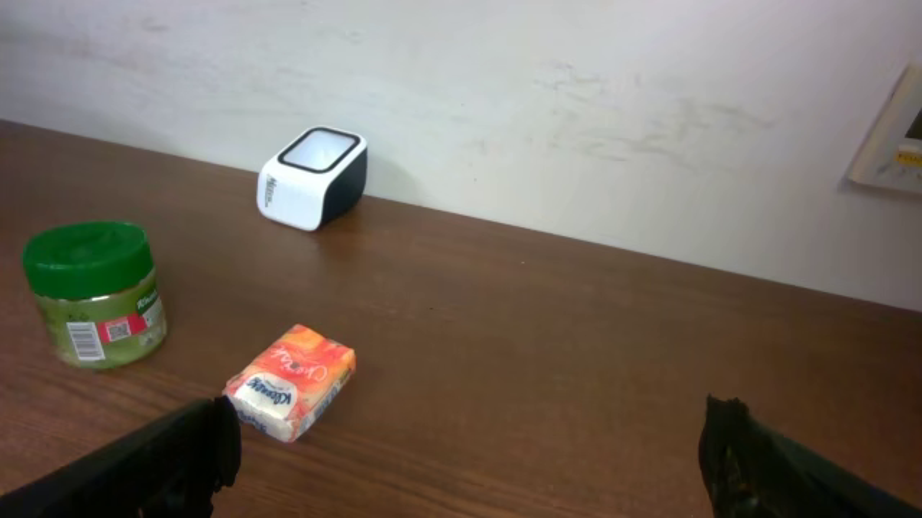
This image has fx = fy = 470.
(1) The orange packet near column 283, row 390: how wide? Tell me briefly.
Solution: Looks like 75 millimetres.
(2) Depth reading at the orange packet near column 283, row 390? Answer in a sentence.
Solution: The depth is 292 millimetres.
